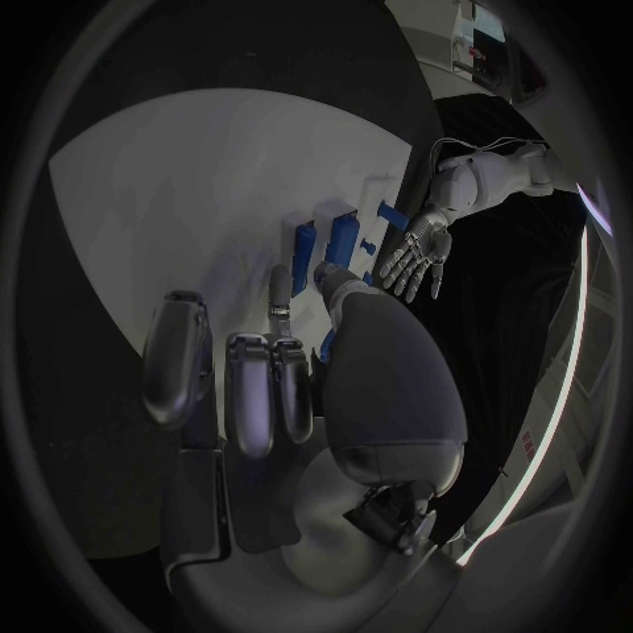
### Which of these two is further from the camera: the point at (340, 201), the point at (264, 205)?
point at (340, 201)

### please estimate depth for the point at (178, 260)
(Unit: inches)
2.9

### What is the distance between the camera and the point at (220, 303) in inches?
4.4

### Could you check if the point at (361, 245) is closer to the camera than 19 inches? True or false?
True.

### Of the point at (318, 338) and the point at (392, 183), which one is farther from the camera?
point at (318, 338)

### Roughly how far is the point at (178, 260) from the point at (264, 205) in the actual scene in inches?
2.3

